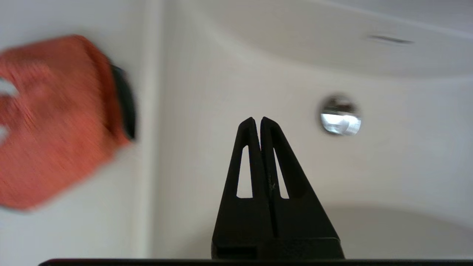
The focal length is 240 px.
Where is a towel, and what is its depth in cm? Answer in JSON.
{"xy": [61, 116], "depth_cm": 20.1}
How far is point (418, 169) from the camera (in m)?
0.457
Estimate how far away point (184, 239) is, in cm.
30.2
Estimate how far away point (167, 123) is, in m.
0.266
